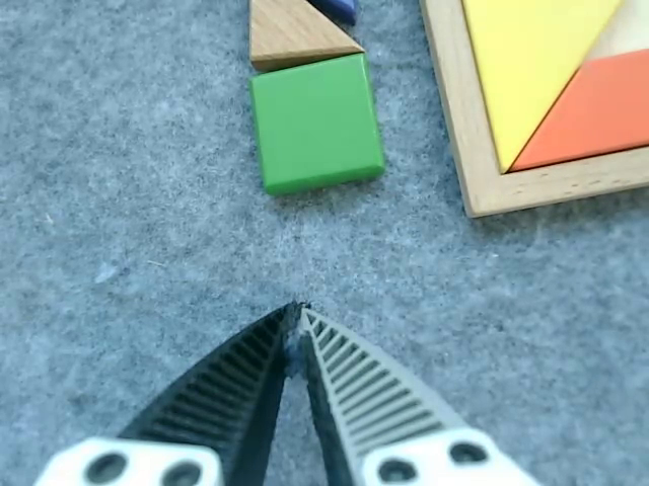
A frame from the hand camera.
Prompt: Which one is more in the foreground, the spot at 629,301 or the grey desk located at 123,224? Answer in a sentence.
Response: Between the spot at 629,301 and the grey desk located at 123,224, the one closer to the camera is the spot at 629,301.

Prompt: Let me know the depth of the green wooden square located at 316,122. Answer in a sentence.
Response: From the look of it, the green wooden square located at 316,122 is 0.129 meters from the camera.

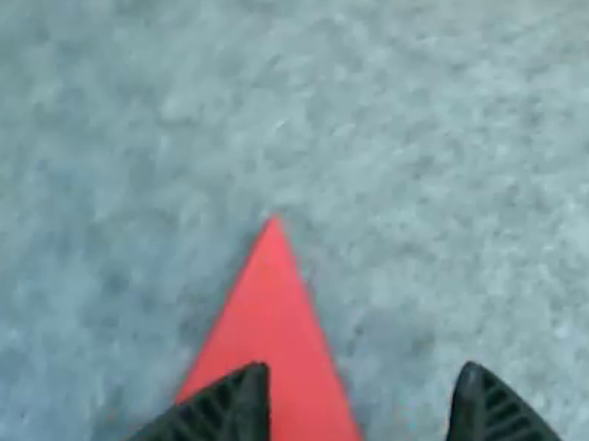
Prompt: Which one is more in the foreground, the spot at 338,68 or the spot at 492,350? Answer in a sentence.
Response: Between the spot at 338,68 and the spot at 492,350, the one closer to the camera is the spot at 492,350.

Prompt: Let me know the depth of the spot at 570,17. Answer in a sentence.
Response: From the look of it, the spot at 570,17 is 0.156 meters from the camera.

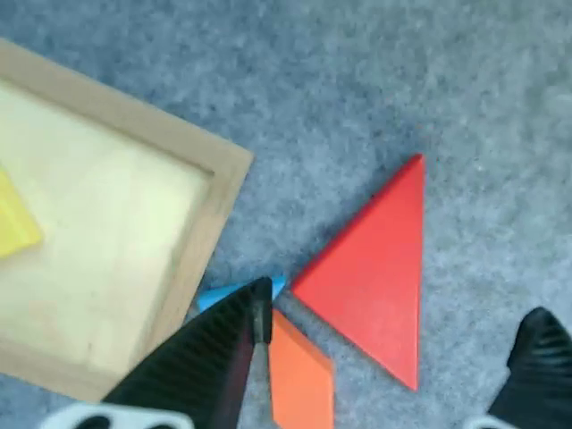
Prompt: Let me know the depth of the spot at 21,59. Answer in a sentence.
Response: From the look of it, the spot at 21,59 is 0.126 meters from the camera.

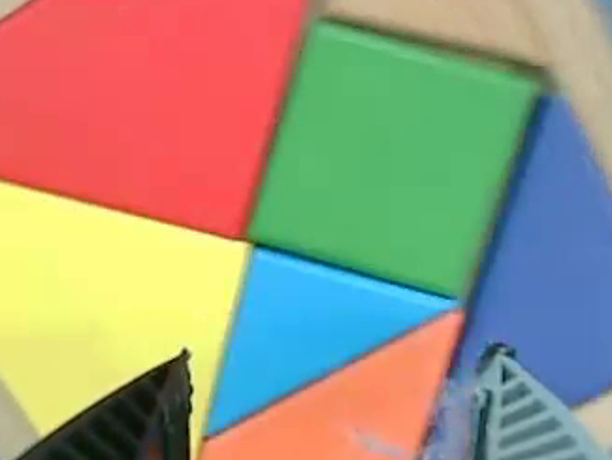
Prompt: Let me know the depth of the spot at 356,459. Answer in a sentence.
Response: From the look of it, the spot at 356,459 is 0.142 meters from the camera.

